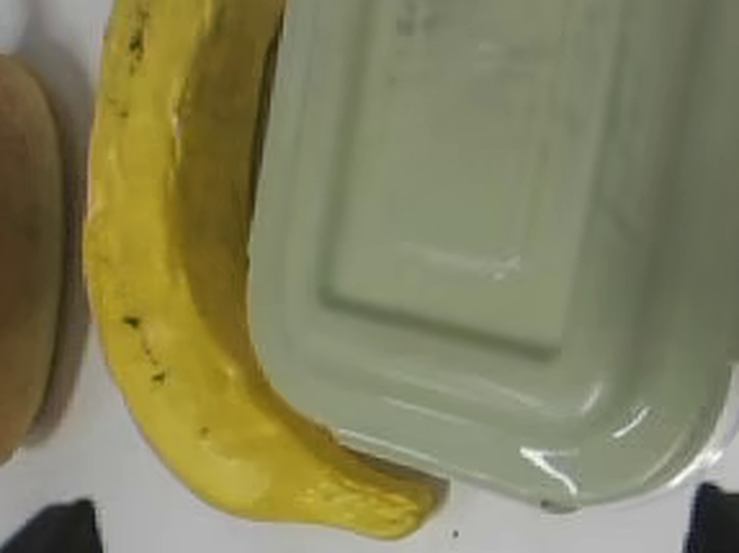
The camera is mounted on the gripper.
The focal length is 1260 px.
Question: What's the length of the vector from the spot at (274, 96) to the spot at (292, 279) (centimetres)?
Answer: about 3.7 centimetres

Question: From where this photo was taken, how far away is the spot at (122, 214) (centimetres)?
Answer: about 30.4 centimetres

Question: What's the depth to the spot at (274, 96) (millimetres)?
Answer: about 250 millimetres

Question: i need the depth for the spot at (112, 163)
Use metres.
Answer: about 0.308 metres

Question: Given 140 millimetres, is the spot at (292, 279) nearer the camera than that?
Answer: nope

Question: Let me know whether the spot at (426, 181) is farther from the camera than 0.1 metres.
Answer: yep

